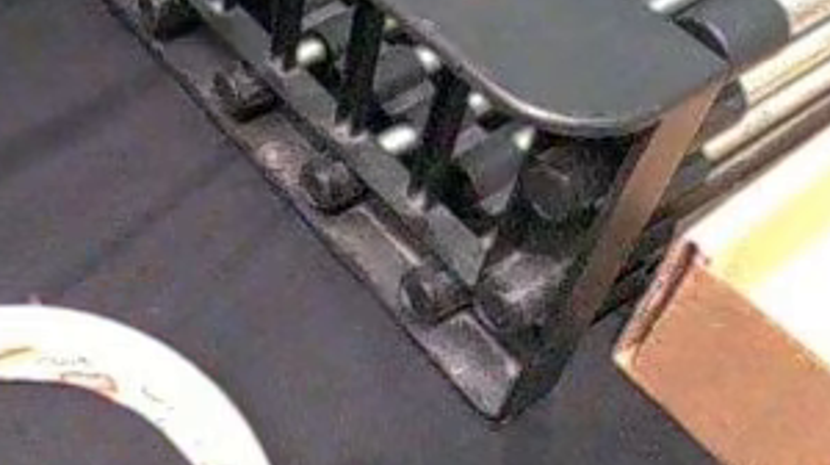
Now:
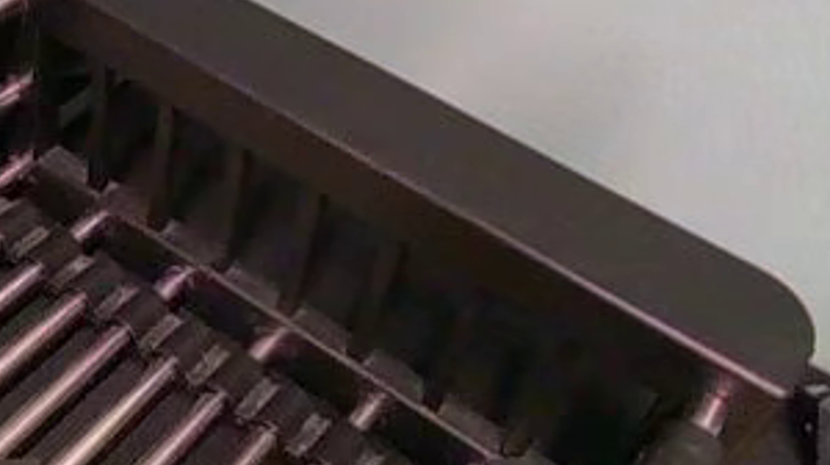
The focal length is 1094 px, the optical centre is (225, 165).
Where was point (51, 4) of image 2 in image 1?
out of view
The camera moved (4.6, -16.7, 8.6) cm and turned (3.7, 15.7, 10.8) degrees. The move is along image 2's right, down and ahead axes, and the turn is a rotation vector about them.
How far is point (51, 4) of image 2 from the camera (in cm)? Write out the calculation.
In image 1: out of view, so can't triangulate
Depth by eye ≈ 28.7 cm
